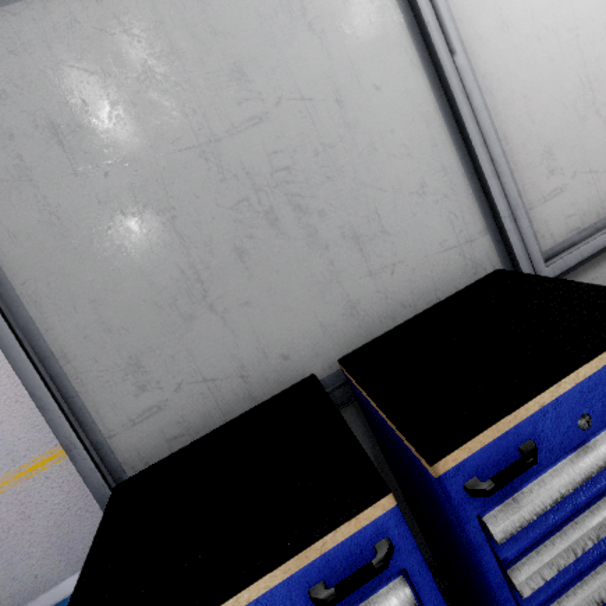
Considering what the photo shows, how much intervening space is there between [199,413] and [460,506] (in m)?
1.09

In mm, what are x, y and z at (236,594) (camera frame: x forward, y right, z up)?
(988, -127, -573)

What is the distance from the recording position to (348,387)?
1.88 m

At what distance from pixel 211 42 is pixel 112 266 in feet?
2.99

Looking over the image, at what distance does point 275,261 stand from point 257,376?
1.54ft

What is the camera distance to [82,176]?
1.61m

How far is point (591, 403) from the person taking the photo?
3.56ft

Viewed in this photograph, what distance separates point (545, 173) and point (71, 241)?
2014mm

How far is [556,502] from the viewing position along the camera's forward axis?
3.50 feet

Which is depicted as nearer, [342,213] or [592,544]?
[592,544]

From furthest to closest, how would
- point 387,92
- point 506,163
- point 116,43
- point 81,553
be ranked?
point 81,553, point 506,163, point 387,92, point 116,43

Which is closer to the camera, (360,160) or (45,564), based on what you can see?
(360,160)

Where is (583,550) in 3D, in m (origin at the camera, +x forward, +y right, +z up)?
(1.11, 0.68, -0.59)

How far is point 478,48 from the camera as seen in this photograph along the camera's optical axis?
1.78 meters

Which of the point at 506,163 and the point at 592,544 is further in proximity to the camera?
the point at 506,163

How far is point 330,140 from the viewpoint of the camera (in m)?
1.74

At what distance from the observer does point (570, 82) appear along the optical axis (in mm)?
1888

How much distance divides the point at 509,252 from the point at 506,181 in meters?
0.33

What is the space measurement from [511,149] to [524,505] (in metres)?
1.49

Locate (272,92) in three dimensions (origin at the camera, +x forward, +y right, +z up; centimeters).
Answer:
(167, -12, 83)

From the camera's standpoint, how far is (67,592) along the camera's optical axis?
154 inches

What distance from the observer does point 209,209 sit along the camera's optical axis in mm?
1708

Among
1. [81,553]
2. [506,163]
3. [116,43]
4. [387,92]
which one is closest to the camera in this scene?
[116,43]
